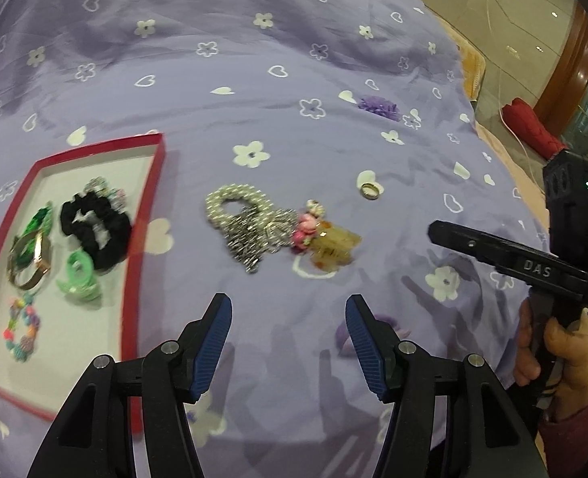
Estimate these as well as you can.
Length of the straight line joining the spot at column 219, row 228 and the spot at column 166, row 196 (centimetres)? 7 centimetres
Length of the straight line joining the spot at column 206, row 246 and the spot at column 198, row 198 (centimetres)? 5 centimetres
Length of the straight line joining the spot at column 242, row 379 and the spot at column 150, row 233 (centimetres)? 14 centimetres
